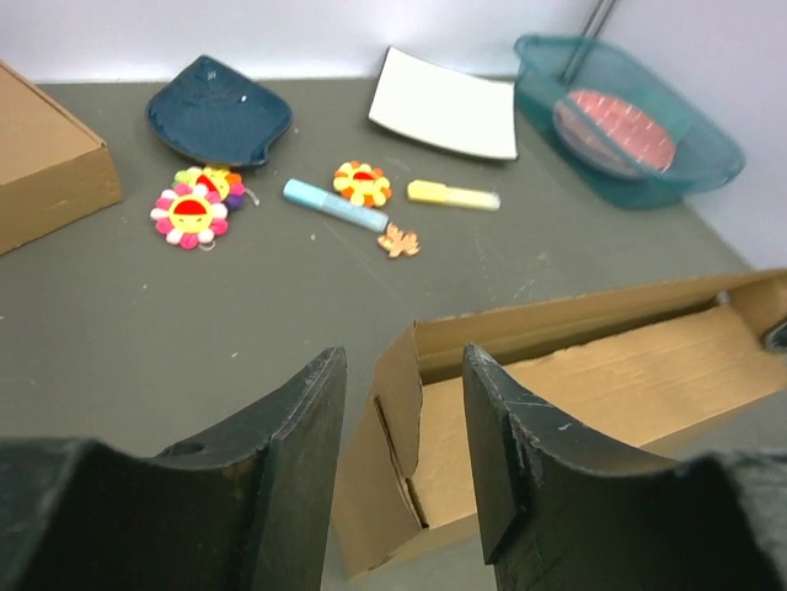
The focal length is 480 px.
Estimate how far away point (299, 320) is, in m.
0.45
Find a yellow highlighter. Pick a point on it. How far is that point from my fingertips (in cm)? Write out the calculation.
Where the fingertips would meet: at (402, 358), depth ≈ 14.9 cm
Yellow highlighter: at (424, 191), depth ≈ 57.8 cm
Forward = object depth - fingertip depth = 57.8 - 14.9 = 42.9 cm
Right of the fingertips ≈ 2.9 cm
Down from the fingertips ≈ -14.5 cm
Straight-line distance = √(forward² + right² + down²) = √(42.9² + 2.9² + (-14.5)²) = 45.4 cm
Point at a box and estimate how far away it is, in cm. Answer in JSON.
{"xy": [657, 362], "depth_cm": 27.1}
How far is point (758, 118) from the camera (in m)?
0.68
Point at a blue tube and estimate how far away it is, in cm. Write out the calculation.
Location: (301, 193)
Edge pixels: (285, 187), (387, 223)
Span in the image = √((387 - 285)² + (223 - 187)²) = 108 px
Physical span ≈ 11.8 cm
Depth = focal length × physical span / span in the image = 480 × 11.8 / 108 = 52.4 cm
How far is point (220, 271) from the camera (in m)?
0.46
